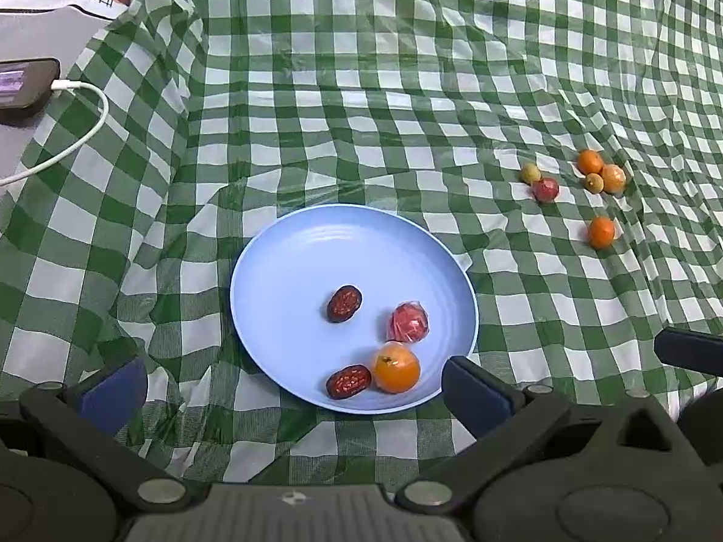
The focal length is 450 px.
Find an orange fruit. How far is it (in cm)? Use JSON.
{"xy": [397, 366], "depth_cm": 30.4}
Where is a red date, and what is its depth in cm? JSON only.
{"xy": [349, 380], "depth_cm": 30.9}
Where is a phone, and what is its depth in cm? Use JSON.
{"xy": [11, 91], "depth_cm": 27.3}
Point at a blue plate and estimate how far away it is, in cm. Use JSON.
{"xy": [316, 251], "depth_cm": 40.1}
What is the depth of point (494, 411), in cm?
10.1
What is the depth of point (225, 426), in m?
0.288
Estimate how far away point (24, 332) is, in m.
0.207
